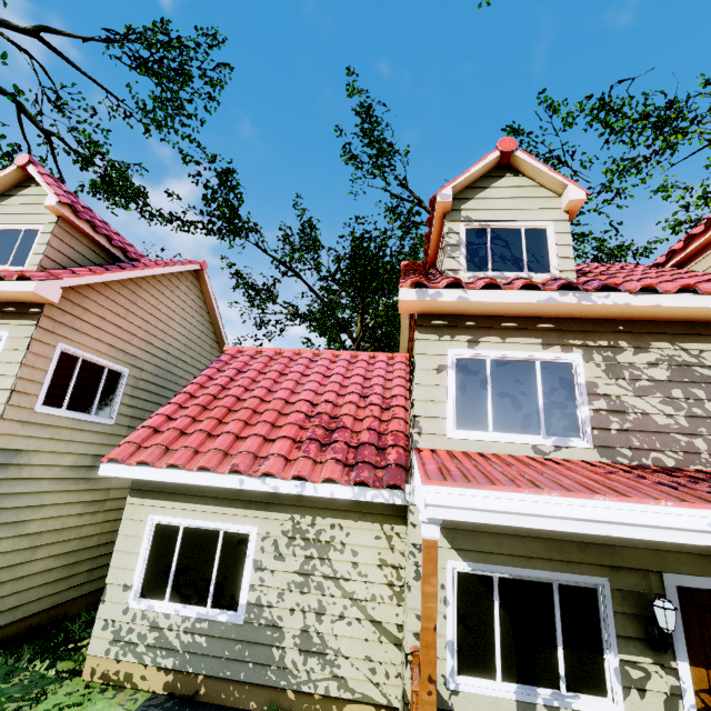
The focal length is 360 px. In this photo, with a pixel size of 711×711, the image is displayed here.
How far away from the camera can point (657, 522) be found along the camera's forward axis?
2.93 m

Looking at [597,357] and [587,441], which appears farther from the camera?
[597,357]

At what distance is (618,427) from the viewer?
5.05 meters

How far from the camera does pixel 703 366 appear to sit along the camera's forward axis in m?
5.20

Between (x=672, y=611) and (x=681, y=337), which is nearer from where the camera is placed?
(x=672, y=611)

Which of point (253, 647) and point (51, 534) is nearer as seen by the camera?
point (253, 647)

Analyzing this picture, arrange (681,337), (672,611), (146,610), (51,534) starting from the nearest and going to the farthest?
1. (672,611)
2. (681,337)
3. (146,610)
4. (51,534)

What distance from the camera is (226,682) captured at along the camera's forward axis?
17.7 feet

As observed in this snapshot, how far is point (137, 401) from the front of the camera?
30.8ft

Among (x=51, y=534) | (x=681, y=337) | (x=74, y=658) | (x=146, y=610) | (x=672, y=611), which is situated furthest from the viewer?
(x=51, y=534)

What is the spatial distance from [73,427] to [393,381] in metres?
7.01

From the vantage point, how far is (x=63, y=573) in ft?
24.6

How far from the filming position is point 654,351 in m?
5.33

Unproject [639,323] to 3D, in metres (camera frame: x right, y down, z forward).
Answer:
(4.38, -0.49, 5.48)

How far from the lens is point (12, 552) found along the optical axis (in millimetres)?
6488

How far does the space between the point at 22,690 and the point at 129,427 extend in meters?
5.07

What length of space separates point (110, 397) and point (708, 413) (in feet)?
37.5

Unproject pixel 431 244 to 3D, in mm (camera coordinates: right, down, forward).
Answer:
(1598, -2321, 7465)

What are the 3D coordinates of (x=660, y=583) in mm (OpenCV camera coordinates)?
(3807, 2850, 4438)

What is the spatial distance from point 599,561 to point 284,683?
479 centimetres

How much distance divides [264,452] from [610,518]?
196 inches

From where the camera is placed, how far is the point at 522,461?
14.9 feet

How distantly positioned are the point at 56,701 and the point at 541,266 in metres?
9.92
